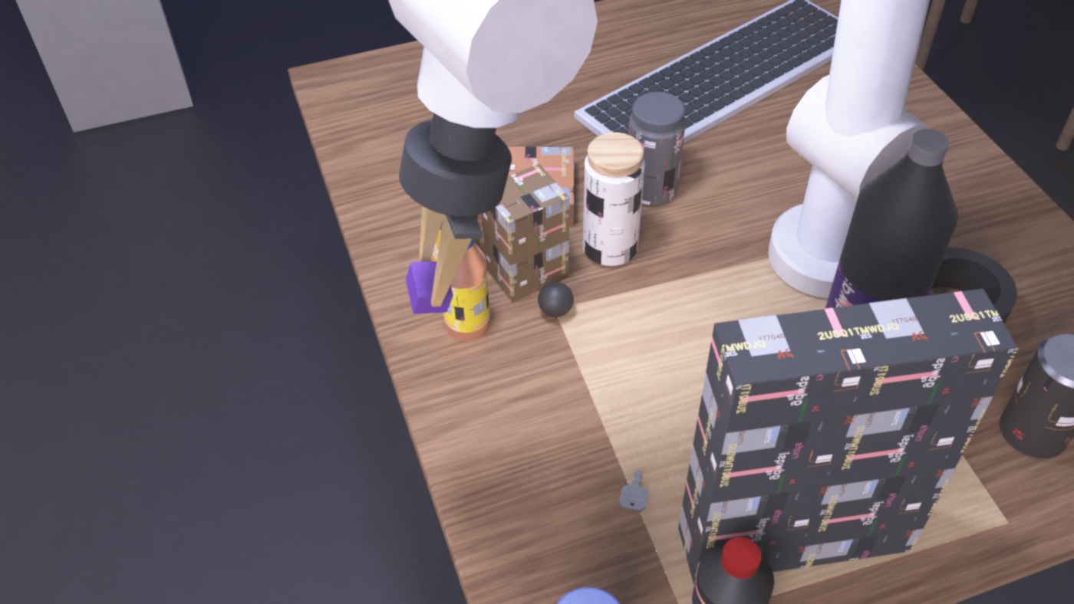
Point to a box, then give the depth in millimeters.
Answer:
(838, 425), 791 millimeters

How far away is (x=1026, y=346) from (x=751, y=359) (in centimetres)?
54.4

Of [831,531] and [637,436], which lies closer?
[831,531]

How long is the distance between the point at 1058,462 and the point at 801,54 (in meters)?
0.673

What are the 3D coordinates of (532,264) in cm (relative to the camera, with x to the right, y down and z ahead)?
(-0.5, -4.1, 116.1)

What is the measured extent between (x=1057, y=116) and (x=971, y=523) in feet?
6.380

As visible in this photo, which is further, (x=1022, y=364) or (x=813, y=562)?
(x=1022, y=364)

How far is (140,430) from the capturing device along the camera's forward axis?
201.1 cm

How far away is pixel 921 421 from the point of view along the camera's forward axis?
80.5 cm

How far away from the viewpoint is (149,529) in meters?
1.870

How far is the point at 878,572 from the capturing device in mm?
965

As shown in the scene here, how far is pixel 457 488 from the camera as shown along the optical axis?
102.9cm

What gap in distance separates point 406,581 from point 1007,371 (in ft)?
3.514

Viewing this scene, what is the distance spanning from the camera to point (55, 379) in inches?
82.48

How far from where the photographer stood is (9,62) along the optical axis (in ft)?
9.184

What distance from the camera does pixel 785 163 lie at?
1.338 metres

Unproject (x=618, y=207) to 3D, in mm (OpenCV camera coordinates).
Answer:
(89, -103, 1147)

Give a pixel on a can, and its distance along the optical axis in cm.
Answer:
(1043, 402), 98.5 cm

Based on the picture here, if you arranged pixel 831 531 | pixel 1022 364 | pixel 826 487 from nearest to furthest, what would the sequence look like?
1. pixel 826 487
2. pixel 831 531
3. pixel 1022 364
